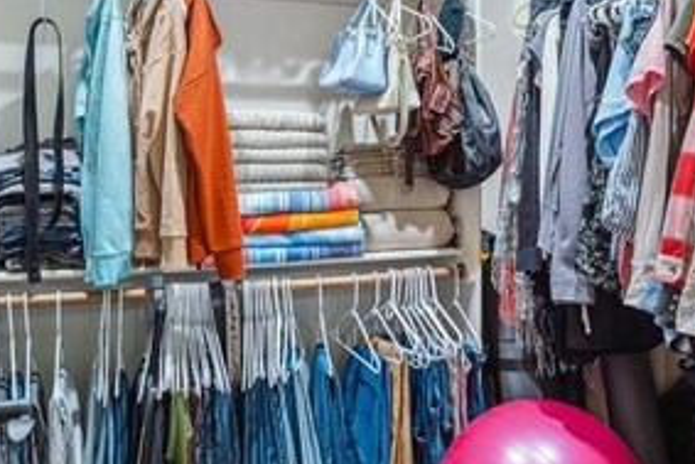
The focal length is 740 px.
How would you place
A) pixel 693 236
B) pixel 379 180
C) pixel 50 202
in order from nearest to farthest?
pixel 693 236 < pixel 50 202 < pixel 379 180

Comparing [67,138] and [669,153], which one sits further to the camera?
[67,138]

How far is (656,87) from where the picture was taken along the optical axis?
1.57m

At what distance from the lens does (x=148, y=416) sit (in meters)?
2.16

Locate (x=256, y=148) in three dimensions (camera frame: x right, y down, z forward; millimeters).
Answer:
(-282, -272, 2338)

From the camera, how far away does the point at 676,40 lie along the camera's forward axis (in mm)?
1514

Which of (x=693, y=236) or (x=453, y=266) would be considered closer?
(x=693, y=236)

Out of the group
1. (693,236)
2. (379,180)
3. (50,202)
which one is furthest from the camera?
(379,180)

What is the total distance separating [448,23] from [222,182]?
0.94 metres

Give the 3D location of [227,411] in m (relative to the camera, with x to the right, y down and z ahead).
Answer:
(-0.34, 0.51, 2.25)

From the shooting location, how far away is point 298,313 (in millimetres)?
2646

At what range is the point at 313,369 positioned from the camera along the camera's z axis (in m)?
2.41

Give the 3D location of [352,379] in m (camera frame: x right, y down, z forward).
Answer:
(0.02, 0.46, 2.45)

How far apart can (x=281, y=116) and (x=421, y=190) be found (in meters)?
0.55

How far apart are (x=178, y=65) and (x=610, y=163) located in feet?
3.89

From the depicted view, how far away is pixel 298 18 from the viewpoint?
8.58ft

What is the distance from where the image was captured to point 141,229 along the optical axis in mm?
2081

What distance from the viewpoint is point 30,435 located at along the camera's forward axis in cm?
211

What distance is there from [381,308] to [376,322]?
0.19ft

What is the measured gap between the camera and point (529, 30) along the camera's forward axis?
216cm

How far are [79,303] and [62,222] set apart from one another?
0.39 meters

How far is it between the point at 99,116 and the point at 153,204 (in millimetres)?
279
